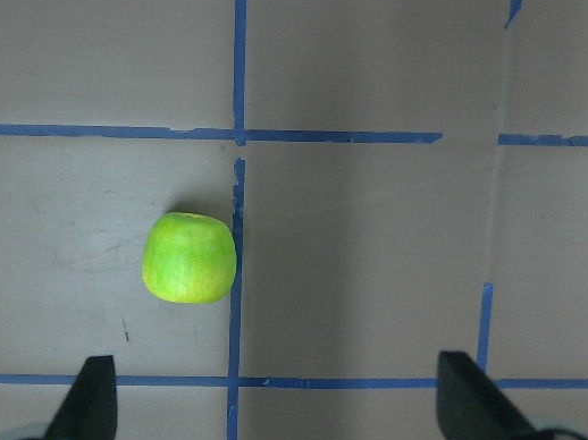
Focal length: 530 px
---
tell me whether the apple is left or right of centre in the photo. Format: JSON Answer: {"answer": "left"}
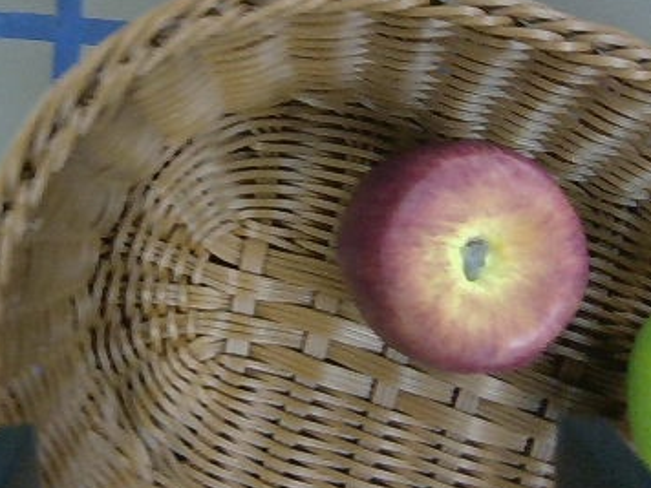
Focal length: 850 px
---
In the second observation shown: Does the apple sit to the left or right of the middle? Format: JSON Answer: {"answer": "right"}
